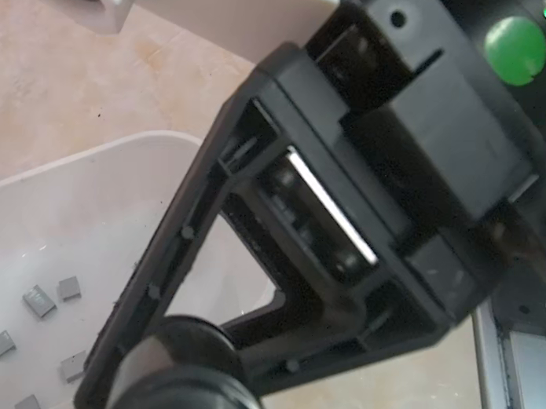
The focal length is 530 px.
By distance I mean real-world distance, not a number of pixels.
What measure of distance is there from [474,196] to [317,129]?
32 millimetres

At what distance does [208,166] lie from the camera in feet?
0.37

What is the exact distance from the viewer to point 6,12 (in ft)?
1.89

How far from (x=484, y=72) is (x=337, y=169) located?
31mm

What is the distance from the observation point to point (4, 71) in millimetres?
509

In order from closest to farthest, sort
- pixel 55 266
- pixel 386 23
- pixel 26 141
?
pixel 386 23, pixel 55 266, pixel 26 141

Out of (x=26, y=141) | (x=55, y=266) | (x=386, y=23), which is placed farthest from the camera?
(x=26, y=141)

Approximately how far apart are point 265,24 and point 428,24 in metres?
0.05

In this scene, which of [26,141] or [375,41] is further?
[26,141]

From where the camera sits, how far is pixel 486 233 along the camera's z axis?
0.12 meters

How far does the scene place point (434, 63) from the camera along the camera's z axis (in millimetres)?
103

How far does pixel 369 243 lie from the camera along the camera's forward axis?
115 millimetres

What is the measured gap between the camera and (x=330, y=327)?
0.407 ft

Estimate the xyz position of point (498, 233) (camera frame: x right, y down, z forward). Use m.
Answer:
(0.042, 0.006, 0.112)

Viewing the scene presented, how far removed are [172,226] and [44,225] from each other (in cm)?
29.0

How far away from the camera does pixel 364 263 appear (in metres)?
0.12

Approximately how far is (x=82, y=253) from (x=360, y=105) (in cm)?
30.6

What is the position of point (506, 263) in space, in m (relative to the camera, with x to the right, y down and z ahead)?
(0.048, 0.012, 0.123)

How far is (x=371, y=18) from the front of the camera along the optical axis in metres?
0.10

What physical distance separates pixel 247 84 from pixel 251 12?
34 millimetres

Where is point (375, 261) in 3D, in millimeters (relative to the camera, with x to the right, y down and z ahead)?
(20, 11, 116)

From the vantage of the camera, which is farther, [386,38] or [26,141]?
[26,141]

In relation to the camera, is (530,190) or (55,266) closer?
(530,190)
